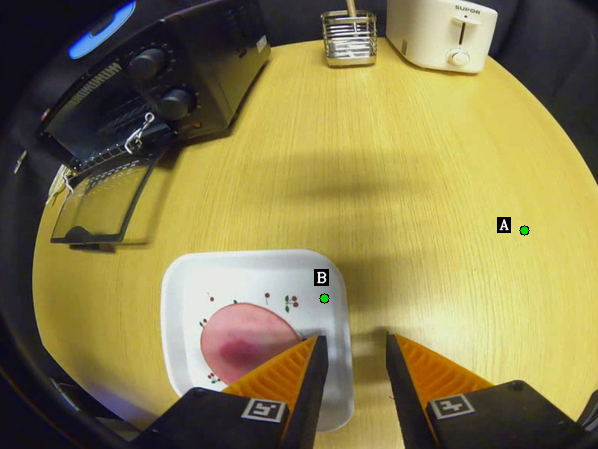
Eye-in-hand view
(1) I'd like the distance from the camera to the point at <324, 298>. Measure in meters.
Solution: 0.161 metres
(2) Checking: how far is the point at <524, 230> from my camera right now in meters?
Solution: 0.136 metres
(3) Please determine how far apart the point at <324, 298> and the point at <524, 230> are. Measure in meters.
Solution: 0.174 metres
